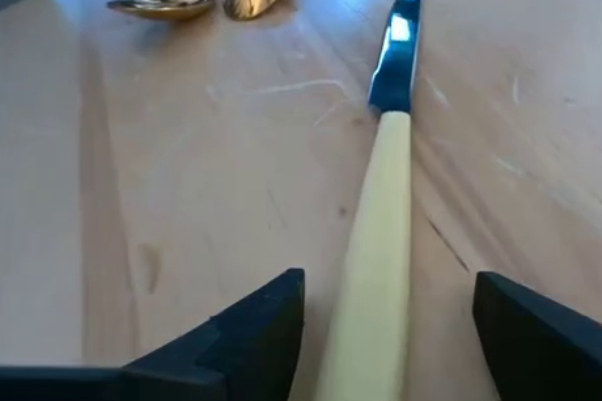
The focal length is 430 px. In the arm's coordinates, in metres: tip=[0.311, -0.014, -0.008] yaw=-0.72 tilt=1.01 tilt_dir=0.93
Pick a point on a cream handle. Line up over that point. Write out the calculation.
Cream handle: at (381, 243)
Going straight down, the gripper lands at: (392, 294)
Error right in the picture ~ -0.001 m
Error up in the picture ~ 0.007 m
Picture right, in the arm's axes = (cos(yaw), sin(yaw)) = (cos(-0.72), sin(-0.72)) = (0.752, -0.659)
Picture up, in the arm's axes = (-sin(yaw), cos(yaw)) = (0.659, 0.752)
Move = error right * picture right + error up * picture up = -0.001 * (0.752, -0.659) + 0.007 * (0.659, 0.752) = (0.004, 0.006) m
Goal = tip + move = (0.311, -0.014) + (0.004, 0.006) = (0.315, -0.008) m
Distance to move = sqrt(0.004**2 + 0.006**2) = 0.007 m
Lined up already (within 0.02 m)? 0.007 < 0.02, so yes
